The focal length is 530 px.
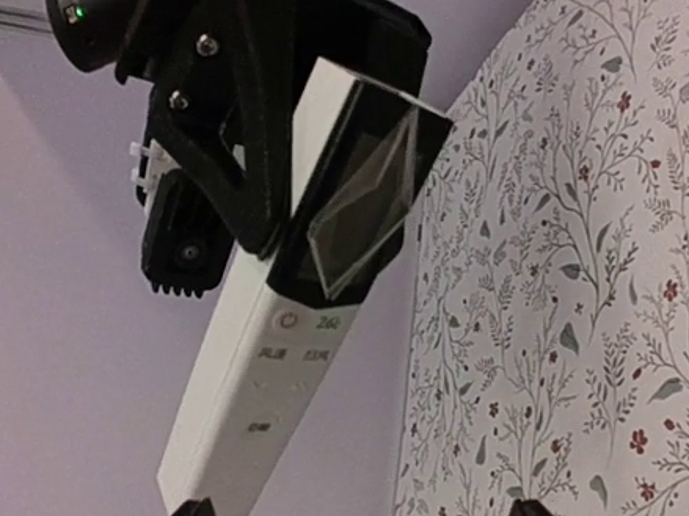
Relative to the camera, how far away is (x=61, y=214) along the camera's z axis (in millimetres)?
717

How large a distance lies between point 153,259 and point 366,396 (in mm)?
569

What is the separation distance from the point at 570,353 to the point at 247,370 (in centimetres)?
35.1

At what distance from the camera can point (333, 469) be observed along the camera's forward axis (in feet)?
2.254

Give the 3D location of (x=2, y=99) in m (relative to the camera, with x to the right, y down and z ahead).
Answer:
(-0.576, -0.264, 0.749)

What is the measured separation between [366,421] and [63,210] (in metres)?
0.536

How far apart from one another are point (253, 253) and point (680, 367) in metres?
0.299

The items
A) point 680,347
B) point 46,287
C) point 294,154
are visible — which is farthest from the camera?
point 46,287

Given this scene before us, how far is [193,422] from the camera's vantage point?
14.9cm

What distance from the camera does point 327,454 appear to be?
694 millimetres

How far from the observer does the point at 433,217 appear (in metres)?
0.793

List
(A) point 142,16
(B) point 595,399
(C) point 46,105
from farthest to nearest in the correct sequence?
(C) point 46,105 > (B) point 595,399 > (A) point 142,16

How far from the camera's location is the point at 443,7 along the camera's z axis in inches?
28.04

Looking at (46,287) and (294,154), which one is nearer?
(294,154)

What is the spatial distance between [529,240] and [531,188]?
5.9cm

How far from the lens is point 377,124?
0.112m

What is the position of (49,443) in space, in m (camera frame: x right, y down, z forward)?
(-0.387, 0.242, 0.602)

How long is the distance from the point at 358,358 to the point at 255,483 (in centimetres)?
59.9

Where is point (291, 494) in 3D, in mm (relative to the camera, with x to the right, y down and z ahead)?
(-72, 314, 661)

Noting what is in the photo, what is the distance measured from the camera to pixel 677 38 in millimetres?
346

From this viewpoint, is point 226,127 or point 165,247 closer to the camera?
point 226,127

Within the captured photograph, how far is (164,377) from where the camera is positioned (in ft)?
2.226

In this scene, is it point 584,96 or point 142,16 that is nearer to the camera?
point 142,16
